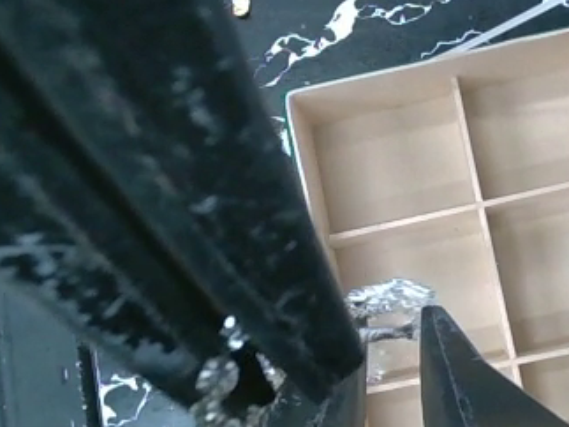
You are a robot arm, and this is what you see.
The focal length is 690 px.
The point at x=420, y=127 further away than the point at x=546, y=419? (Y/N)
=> Y
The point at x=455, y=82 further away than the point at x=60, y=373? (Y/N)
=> N
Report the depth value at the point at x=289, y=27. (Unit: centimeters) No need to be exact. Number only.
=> 42
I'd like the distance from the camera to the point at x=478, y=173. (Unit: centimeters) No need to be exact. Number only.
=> 37
